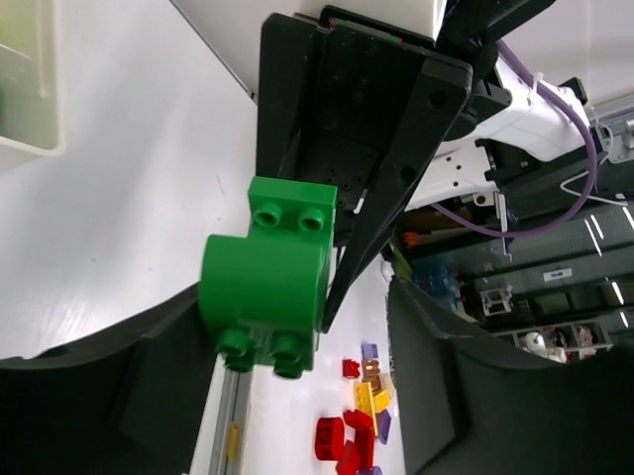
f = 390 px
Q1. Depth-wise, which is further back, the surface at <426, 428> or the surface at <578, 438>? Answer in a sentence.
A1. That's the surface at <426, 428>.

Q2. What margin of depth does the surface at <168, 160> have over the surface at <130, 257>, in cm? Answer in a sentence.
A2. The surface at <168, 160> is farther by 8.4 centimetres.

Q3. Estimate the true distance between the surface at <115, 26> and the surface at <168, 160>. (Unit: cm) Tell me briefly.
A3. Best guess: 16.9 centimetres.

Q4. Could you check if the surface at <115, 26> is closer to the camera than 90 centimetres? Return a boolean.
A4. True

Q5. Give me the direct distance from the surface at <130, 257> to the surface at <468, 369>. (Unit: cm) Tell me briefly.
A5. Best guess: 39.4 centimetres.

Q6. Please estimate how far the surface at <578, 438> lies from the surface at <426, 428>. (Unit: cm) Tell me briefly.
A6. Around 5.2 centimetres, point to point.

